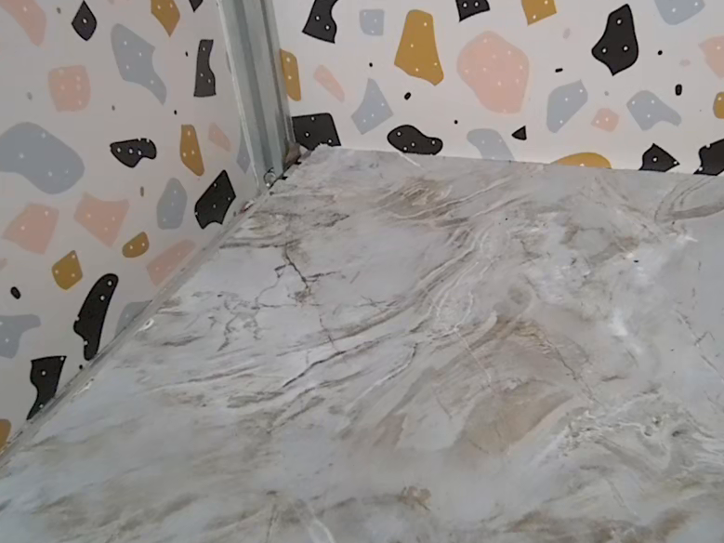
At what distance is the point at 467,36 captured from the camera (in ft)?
1.58

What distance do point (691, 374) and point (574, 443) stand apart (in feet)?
0.24

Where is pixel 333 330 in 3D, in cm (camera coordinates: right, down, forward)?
(-1.5, 3.1, 34.3)

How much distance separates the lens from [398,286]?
37.0 cm

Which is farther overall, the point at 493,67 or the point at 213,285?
the point at 493,67

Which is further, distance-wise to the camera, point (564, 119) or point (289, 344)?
point (564, 119)

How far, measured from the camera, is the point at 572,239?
392mm

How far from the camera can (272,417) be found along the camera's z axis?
295mm

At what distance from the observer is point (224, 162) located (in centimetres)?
53.5

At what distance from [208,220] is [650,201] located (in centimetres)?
33.8

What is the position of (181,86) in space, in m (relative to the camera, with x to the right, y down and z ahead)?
(-0.131, -0.125, 0.475)

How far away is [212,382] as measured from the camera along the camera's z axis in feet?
1.05

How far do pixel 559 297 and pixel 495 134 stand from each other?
206 millimetres

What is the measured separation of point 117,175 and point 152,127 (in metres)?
0.05

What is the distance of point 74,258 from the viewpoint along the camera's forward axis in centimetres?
40.0

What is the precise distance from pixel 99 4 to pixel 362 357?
26.5 cm

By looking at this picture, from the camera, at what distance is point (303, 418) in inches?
11.46

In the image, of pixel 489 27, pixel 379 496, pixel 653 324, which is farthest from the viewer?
pixel 489 27

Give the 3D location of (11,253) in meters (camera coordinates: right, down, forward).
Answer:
(-0.195, -0.008, 0.361)

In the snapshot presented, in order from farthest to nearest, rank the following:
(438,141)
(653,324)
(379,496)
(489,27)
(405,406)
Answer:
(438,141)
(489,27)
(653,324)
(405,406)
(379,496)

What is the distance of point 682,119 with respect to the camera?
18.05 inches

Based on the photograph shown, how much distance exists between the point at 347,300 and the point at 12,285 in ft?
0.62
